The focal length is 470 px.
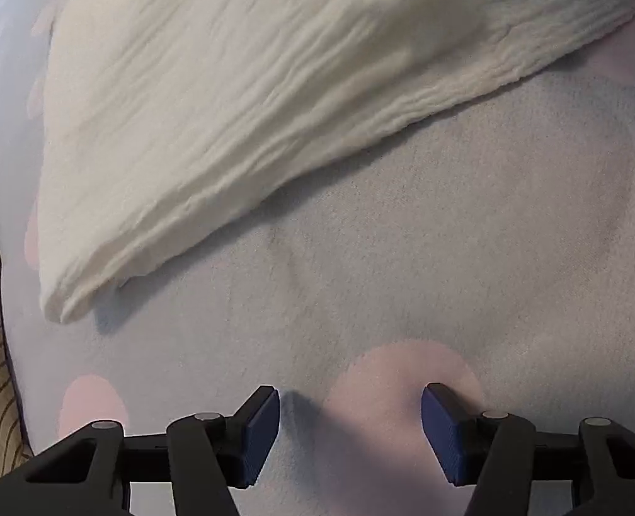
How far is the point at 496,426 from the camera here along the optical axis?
3.74 inches

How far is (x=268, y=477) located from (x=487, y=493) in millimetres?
123

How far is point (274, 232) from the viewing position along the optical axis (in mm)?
190

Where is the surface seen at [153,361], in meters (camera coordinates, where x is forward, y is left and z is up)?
(0.211, 0.079, -0.049)

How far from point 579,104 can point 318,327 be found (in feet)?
0.41

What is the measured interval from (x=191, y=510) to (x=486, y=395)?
0.10 meters

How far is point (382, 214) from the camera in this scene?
169mm

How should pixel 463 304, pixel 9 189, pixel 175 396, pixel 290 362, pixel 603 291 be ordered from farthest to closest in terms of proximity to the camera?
pixel 9 189 → pixel 175 396 → pixel 290 362 → pixel 463 304 → pixel 603 291

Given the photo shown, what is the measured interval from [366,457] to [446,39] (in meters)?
0.15

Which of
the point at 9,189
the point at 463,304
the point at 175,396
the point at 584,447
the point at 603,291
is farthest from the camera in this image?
the point at 9,189

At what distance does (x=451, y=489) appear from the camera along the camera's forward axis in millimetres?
137

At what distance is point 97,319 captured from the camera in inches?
9.41

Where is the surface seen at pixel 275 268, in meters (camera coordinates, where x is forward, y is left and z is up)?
(0.187, 0.017, -0.004)

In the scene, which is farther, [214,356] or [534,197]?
[214,356]

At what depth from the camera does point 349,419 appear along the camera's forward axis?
0.520 feet

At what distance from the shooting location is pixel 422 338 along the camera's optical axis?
152 millimetres

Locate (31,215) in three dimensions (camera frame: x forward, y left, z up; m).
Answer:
(0.307, 0.217, 0.035)

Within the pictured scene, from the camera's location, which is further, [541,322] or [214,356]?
[214,356]

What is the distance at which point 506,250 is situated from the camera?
0.14 metres

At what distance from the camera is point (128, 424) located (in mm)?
213

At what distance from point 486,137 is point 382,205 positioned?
0.150 ft

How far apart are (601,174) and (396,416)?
108 mm

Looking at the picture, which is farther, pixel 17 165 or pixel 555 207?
pixel 17 165
